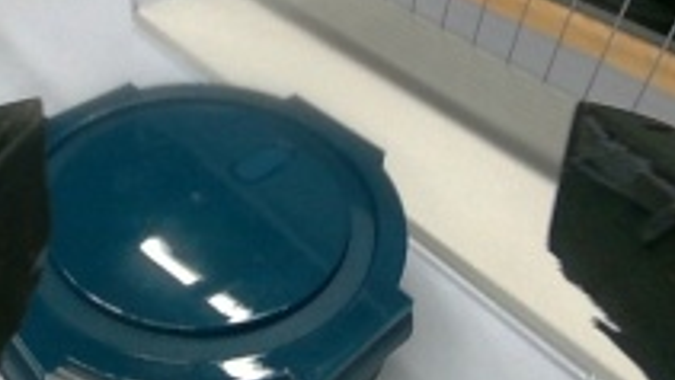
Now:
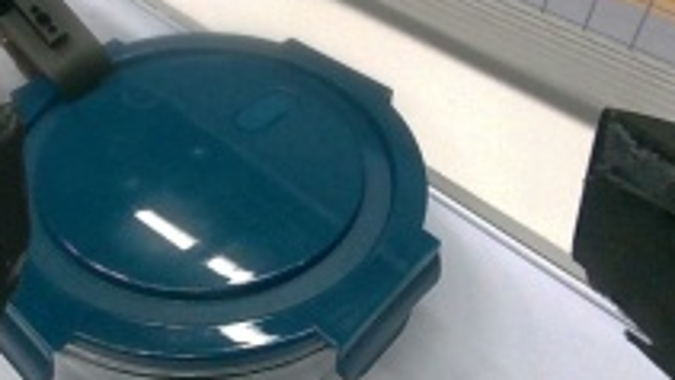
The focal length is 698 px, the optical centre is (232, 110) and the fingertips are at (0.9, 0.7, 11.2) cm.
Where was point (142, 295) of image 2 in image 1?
[132, 328]
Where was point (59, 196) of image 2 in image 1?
[65, 227]
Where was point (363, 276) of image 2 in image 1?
[341, 323]
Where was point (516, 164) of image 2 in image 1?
[502, 229]
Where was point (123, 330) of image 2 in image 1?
[112, 359]
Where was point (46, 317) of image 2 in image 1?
[42, 341]
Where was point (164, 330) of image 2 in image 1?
[150, 362]
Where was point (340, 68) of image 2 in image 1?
[338, 127]
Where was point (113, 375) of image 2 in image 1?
out of view
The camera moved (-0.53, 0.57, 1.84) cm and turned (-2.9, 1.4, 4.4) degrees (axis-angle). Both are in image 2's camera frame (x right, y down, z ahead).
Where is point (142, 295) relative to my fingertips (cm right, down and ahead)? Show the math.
Same point in image 1: (132, 328)
Lens distortion: small
Without the rotation = (132, 328) rotated by (2.9, -1.4, -4.4) degrees = (132, 298)
Shift in x = 132 - 142 = -10 px
Pixels from centre = 132 - 232 = -100 px
Depth = (focal length * move right - pixels from centre * move ahead) / shift = (698 * (-0.53) - (-100) * 1.84) / (-10) = (-369.94 - (-184)) / (-10) = -185.94 / (-10) = 18.6 cm
Right of the camera = (x - centre x) * depth / focal length = (142 - 232) * 18.6 / 698 = -2.4 cm
Down from the camera = (y - centre y) * depth / focal length = (295 - 110) * 18.6 / 698 = 4.9 cm
From the fingertips = (right, down, depth) - fingertips = (-2.4, 4.9, 18.6) - (0.9, 0.7, 11.2) = (-3.3, 4.2, 7.4) cm
Between the fingers? no
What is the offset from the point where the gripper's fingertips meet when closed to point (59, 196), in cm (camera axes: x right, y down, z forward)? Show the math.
Same point in image 1: (65, 227)
Lens distortion: small
Without the rotation = (65, 227) rotated by (2.9, -1.4, -4.4) degrees = (56, 205)
Shift in y = 205 - 196 = 9 px, too small to triangulate
Depth ≈ 21.5 cm
Right of the camera = (x - centre x) * depth / focal length = (59 - 232) * 21.5 / 698 = -5.3 cm
Down from the camera = (y - centre y) * depth / focal length = (196 - 110) * 21.5 / 698 = 2.6 cm
From the fingertips = (right, down, depth) - fingertips = (-5.3, 2.6, 21.5) - (0.9, 0.7, 11.2) = (-6.2, 1.9, 10.3) cm
Between the fingers? no
